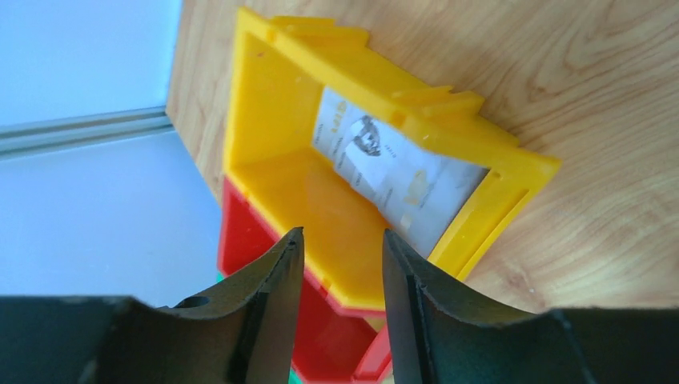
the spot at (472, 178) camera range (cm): 19.9
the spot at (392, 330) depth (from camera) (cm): 12.0
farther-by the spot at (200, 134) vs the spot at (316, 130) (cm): 17.9
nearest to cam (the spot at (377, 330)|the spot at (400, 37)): spot at (400, 37)
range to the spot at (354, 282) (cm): 20.7
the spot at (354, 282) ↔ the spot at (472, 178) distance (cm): 9.2
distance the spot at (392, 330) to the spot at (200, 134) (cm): 42.0
